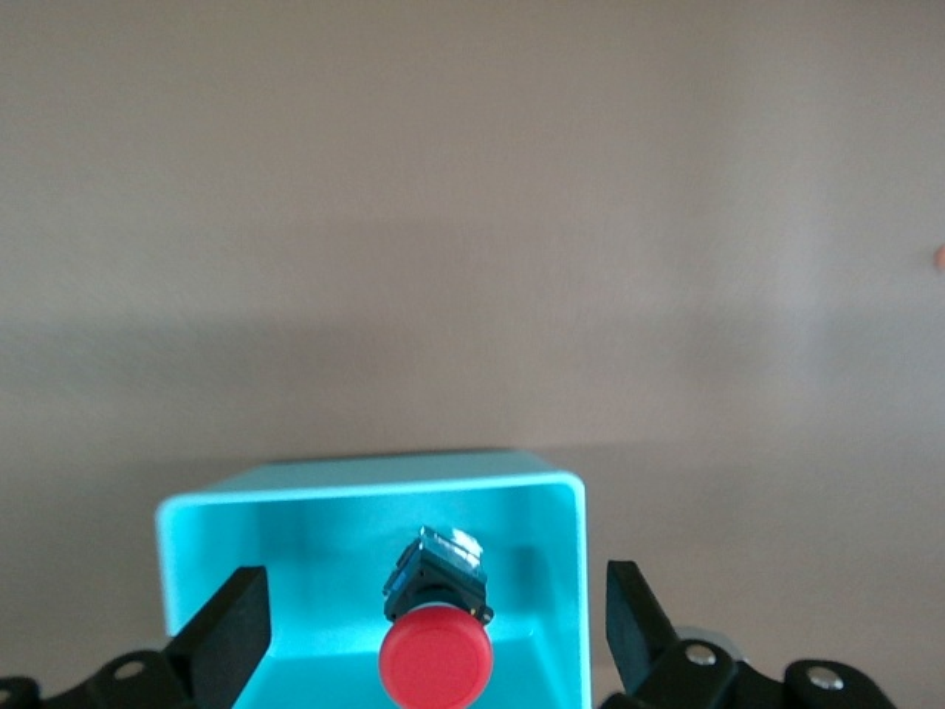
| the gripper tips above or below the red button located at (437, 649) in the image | above |
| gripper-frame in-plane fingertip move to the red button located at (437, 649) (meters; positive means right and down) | -0.003, 0.035 |
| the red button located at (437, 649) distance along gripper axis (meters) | 0.021 |
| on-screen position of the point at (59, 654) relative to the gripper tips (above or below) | below |
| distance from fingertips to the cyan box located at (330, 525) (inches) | 4.5 |
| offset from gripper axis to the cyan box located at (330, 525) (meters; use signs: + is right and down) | -0.057, 0.022 |
